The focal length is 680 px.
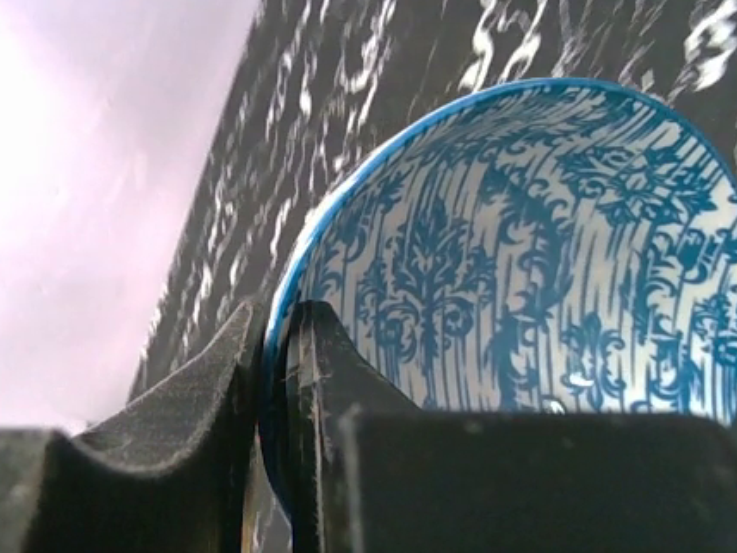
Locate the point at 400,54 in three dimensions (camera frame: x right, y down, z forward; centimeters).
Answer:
(2.7, -19.1, 57.5)

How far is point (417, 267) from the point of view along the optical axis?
17.1 cm

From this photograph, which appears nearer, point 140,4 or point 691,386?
point 691,386

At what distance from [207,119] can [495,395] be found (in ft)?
2.35

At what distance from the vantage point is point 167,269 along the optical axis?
858 mm

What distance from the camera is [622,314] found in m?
0.18

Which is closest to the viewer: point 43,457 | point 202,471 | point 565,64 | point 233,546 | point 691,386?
point 43,457

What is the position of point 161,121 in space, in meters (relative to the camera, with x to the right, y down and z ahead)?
(-0.249, -0.186, 0.788)

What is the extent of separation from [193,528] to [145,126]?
787 mm

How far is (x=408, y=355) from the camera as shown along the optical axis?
0.18m

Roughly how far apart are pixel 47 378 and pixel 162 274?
18.7 cm

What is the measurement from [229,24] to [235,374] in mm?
782

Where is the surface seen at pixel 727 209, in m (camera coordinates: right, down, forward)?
(0.081, -0.015, 0.158)

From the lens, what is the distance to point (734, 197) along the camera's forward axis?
157mm

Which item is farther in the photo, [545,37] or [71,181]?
[71,181]

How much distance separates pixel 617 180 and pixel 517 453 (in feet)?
0.46

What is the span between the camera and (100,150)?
0.76 meters

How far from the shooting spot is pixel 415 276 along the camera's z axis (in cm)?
17.2

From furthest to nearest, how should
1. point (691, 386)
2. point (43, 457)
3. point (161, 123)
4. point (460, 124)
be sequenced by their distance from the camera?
point (161, 123) → point (691, 386) → point (460, 124) → point (43, 457)

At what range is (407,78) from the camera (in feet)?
1.84

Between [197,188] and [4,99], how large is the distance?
0.780 feet

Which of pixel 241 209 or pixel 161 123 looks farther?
pixel 161 123

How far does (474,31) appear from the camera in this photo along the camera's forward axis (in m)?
0.52
